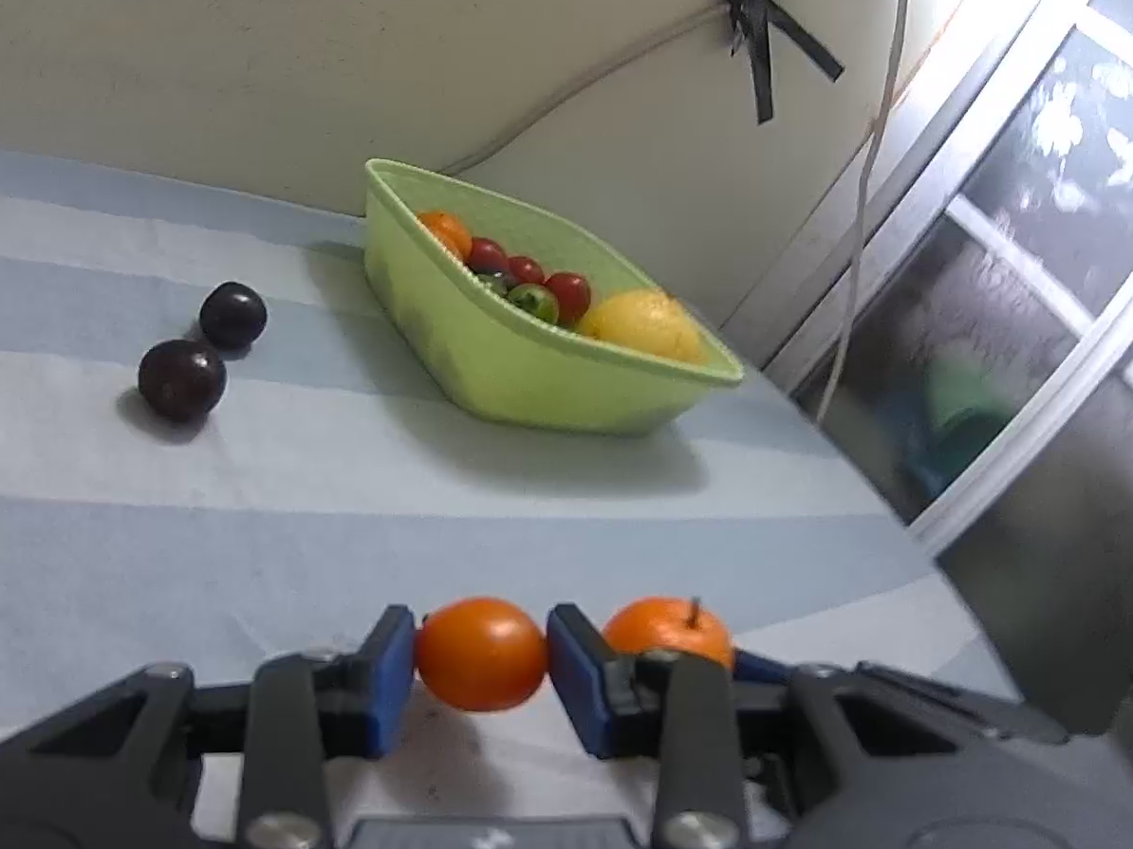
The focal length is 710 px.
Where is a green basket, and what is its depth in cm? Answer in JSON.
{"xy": [571, 353], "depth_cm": 24.9}
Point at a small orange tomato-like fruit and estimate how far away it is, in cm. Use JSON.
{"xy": [481, 654], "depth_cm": 13.3}
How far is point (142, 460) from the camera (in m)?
0.177
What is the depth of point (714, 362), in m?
0.347
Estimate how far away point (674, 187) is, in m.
0.518
